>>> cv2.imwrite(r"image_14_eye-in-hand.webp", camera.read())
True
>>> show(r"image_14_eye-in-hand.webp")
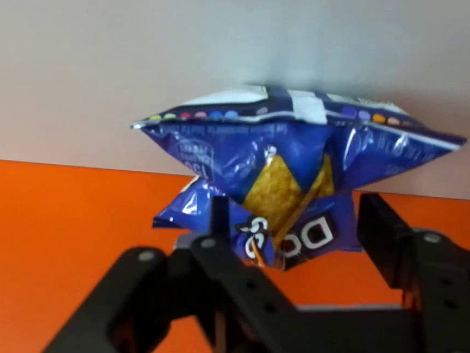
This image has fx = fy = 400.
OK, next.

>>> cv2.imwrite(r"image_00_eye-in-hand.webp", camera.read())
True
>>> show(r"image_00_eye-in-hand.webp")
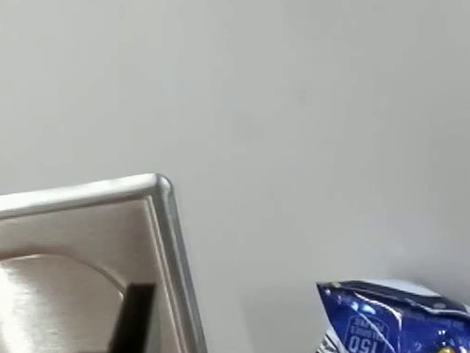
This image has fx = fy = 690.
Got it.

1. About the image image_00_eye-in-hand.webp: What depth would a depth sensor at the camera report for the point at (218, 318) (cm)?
37.9
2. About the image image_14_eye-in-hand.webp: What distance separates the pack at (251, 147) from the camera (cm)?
18.2
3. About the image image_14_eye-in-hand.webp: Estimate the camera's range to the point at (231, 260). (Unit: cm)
11.3
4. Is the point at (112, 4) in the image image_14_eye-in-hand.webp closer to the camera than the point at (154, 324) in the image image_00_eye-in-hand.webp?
no
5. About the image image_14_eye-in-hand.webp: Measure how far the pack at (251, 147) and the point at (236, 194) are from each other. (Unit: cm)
2.3
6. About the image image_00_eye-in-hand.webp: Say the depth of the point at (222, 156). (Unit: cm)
35.5
